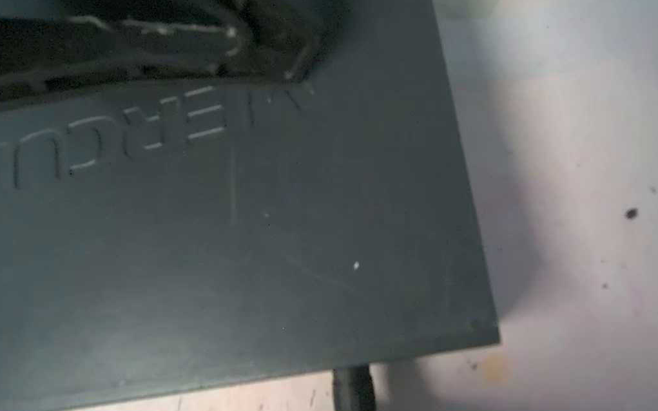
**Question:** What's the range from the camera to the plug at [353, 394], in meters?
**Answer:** Estimated at 0.090 m.

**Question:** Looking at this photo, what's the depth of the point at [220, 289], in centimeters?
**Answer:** I'd estimate 9.0 cm.

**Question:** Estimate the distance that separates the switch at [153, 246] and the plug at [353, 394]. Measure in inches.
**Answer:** About 2.0 in.

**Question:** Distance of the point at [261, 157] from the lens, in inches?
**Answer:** 3.7 in from the camera.

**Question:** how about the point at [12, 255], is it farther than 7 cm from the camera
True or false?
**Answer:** True

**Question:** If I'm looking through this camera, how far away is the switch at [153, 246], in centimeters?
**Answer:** The camera is 9.5 cm from the switch at [153, 246].

